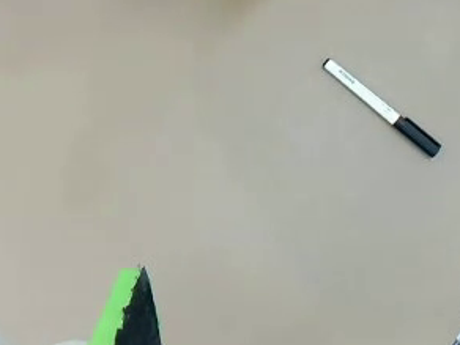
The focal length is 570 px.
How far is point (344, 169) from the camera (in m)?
0.518
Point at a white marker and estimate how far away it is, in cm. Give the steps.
Location: (429, 145)
Opposite edges: (326, 60), (436, 151)
Span in pixels = √((436 − 326)² + (151 − 60)²) = 143 px
Actual span ≈ 13.6 cm
Depth = focal length × actual span / span in pixels = 570 × 13.6 / 143 = 54.2 cm
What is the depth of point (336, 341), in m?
0.479
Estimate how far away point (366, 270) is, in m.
0.496
